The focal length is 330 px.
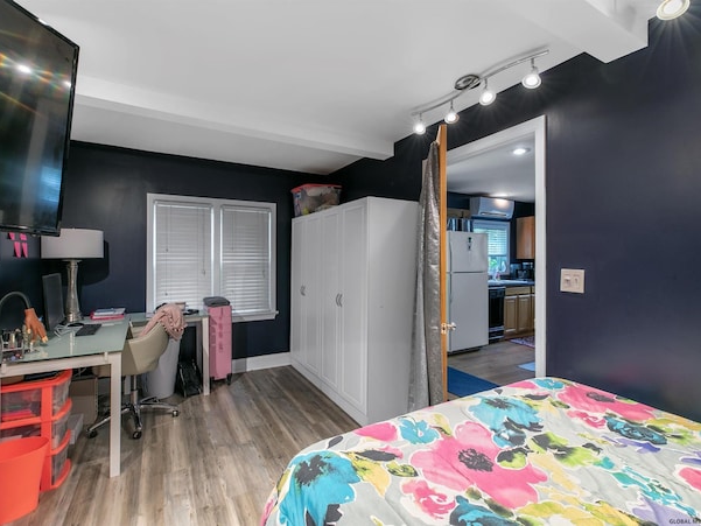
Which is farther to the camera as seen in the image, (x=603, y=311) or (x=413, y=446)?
(x=603, y=311)

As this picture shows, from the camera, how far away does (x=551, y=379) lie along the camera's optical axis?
66.8 inches

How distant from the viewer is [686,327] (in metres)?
1.45

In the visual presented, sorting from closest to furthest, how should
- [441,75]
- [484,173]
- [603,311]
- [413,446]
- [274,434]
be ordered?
[413,446] → [603,311] → [441,75] → [274,434] → [484,173]

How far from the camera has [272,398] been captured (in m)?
3.26

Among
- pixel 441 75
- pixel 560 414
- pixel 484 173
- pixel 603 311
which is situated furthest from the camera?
pixel 484 173

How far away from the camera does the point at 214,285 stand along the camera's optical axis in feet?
12.6

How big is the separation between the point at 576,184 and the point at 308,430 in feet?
8.25

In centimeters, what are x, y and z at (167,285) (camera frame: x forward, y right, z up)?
(359, -197, -24)

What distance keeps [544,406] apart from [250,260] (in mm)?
3379

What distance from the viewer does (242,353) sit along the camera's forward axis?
3976 millimetres

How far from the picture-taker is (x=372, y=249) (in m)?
2.67

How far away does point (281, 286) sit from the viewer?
4.23 meters

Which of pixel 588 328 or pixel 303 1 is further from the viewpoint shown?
pixel 588 328

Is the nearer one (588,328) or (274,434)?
(588,328)

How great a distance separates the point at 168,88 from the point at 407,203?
6.30 ft

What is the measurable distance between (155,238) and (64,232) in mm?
850

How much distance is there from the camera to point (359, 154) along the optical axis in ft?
10.6

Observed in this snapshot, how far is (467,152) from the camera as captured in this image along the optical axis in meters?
2.45

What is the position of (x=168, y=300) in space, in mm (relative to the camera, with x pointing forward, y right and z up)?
(3595, -1966, -403)

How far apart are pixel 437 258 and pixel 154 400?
107 inches

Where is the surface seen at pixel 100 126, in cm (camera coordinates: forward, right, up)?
(281, -211, 115)

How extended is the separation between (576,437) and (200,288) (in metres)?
3.59
